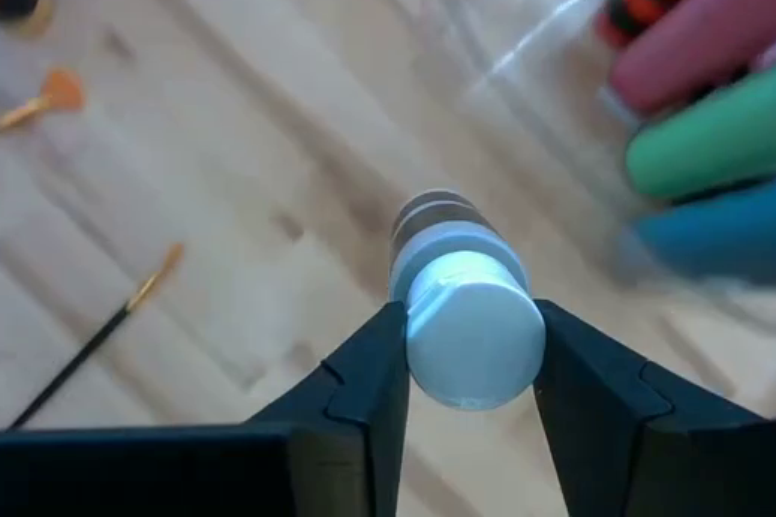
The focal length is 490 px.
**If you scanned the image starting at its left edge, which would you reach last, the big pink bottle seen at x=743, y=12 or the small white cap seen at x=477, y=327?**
the big pink bottle

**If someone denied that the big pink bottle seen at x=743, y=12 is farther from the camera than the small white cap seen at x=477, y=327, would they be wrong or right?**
wrong

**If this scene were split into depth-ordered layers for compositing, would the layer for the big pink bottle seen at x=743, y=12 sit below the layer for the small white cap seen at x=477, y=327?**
yes

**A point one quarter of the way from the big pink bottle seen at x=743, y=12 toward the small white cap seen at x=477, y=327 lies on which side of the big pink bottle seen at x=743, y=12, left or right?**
left

